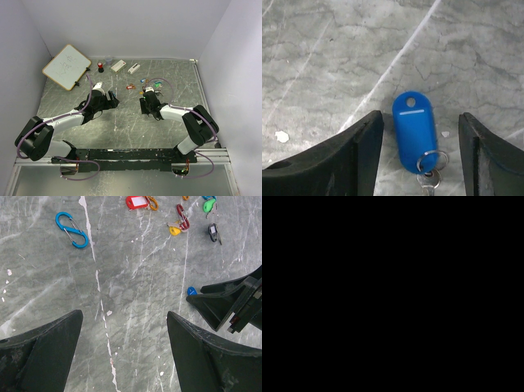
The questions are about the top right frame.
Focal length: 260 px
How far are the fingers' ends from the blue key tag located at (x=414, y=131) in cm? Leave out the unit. 1.1
